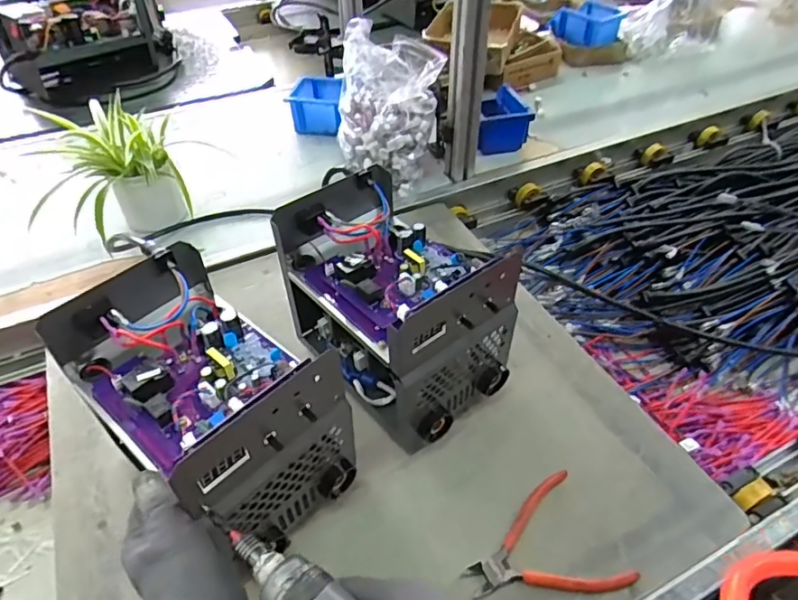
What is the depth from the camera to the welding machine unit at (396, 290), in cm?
59.0
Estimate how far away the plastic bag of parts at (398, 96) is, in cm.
86.9
